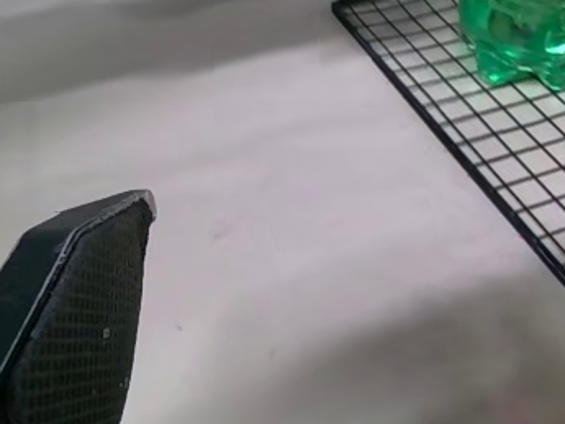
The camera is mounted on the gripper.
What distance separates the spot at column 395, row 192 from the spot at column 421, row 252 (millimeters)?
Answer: 28 mm
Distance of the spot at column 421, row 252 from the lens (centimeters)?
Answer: 20.3 cm
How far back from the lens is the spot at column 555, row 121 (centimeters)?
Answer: 24.6 cm
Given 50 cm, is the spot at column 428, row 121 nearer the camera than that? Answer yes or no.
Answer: Yes
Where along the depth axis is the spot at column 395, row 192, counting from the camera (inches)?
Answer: 8.8 in
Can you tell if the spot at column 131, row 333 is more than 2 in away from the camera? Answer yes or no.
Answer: Yes
